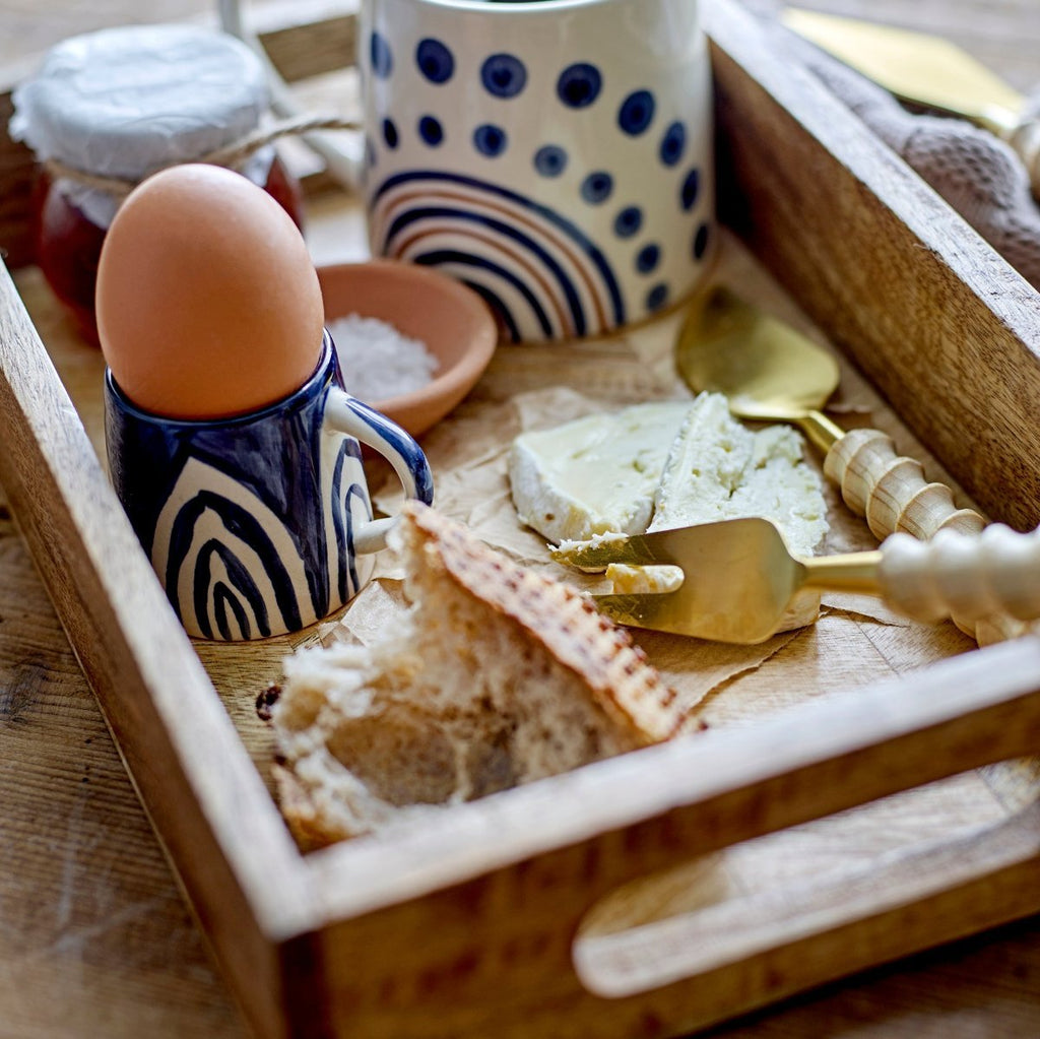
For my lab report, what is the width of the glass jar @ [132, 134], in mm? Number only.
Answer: 65
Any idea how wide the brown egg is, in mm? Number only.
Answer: 43
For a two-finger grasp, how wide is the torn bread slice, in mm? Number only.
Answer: 70
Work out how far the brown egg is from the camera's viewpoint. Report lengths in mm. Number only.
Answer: 387
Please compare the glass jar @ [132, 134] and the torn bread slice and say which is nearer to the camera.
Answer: torn bread slice
